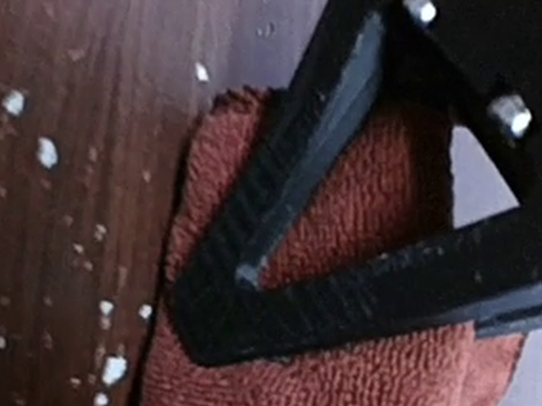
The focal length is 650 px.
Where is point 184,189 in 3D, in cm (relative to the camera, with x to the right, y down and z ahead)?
(-1.7, -0.3, 12.5)

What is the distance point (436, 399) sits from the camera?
9.9cm

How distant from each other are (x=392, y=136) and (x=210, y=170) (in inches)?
1.39

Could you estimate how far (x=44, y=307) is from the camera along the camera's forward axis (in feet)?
0.325

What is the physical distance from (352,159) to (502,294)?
0.146 ft

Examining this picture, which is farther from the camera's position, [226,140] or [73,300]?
[226,140]

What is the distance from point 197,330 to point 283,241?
0.070 feet

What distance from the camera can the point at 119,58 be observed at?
0.113 metres

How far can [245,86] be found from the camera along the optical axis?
142 mm

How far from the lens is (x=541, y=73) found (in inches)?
2.99

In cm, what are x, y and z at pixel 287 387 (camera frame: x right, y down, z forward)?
(0.3, 3.0, 10.3)

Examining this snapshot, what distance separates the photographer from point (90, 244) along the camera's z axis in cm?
10.7

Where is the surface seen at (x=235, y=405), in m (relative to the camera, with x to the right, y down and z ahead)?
(-0.006, 0.034, 0.105)

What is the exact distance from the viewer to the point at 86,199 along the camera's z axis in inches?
4.19

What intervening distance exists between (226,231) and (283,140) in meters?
0.018

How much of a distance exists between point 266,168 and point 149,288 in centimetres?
3.3

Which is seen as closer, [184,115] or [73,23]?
[73,23]

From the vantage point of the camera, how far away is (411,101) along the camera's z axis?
0.116m

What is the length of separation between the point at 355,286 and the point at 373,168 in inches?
1.16

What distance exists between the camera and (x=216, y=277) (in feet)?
0.353
